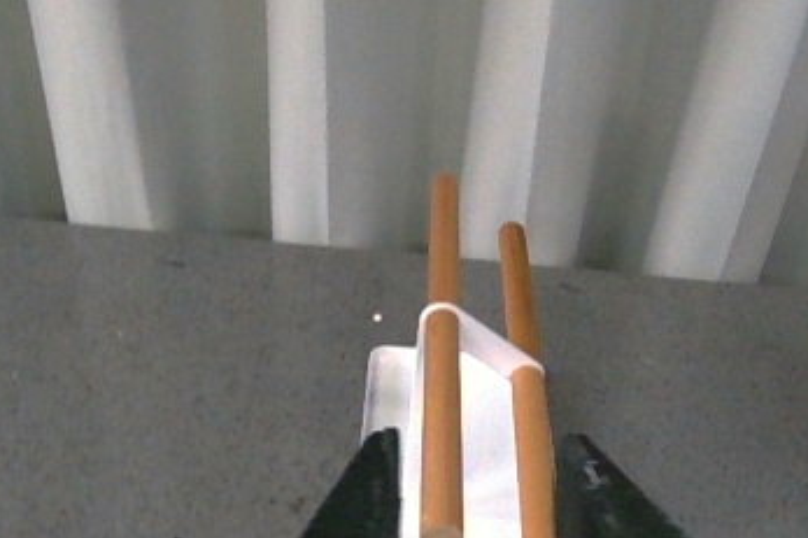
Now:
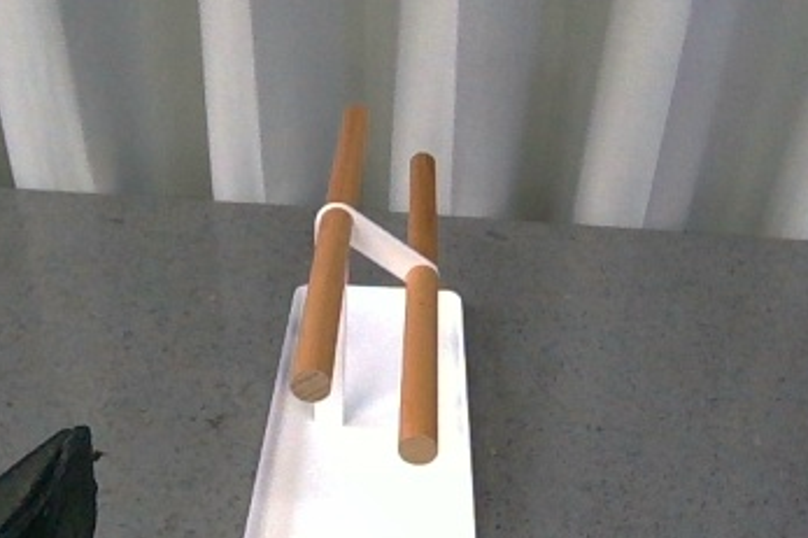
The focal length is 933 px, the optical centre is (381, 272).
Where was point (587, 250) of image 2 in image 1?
[664, 306]
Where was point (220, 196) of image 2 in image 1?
[280, 237]
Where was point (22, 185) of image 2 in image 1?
[76, 219]
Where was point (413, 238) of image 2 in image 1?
[513, 331]
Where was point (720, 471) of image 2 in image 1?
out of view
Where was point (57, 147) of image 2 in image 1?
[113, 180]
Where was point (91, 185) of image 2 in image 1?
[149, 221]
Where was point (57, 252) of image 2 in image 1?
[117, 300]
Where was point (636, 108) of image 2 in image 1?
[722, 162]
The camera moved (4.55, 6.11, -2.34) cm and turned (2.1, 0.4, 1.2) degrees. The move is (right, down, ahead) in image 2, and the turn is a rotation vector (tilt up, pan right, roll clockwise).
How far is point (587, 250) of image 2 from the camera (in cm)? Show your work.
Match in image 1: (664, 306)
Lens distortion: small
Corrected for the turn = (664, 306) rotated by (-2.1, -0.4, -1.2) degrees = (658, 334)
Parallax in y = 334 - 250 = 84 px
Pixels from centre = 334 - 272 = 62 px
Depth = (focal length * move down - pixels from centre * move ahead) / parallax = (933 * 6.11 - 62 * (-2.34)) / 84 = (5700.63 - (-145.08)) / 84 = 5845.71 / 84 = 69.6 cm
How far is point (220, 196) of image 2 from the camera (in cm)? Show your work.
Match in image 1: (280, 237)
Lens distortion: small
Corrected for the turn = (280, 237) rotated by (-2.1, -0.4, -1.2) degrees = (273, 273)
Parallax in y = 273 - 196 = 77 px
Pixels from centre = 273 - 272 = 1 px
Depth = (focal length * move down - pixels from centre * move ahead) / parallax = (933 * 6.11 - 1 * (-2.34)) / 77 = (5700.63 - (-2.34)) / 77 = 5702.97 / 77 = 74.1 cm
